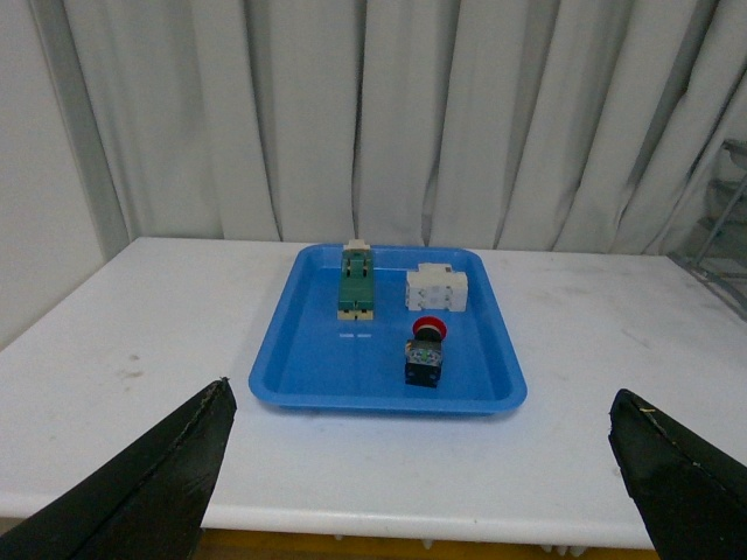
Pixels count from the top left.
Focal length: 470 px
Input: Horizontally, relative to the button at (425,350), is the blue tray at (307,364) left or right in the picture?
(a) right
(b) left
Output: b
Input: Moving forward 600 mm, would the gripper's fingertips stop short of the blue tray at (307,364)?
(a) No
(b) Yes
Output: a
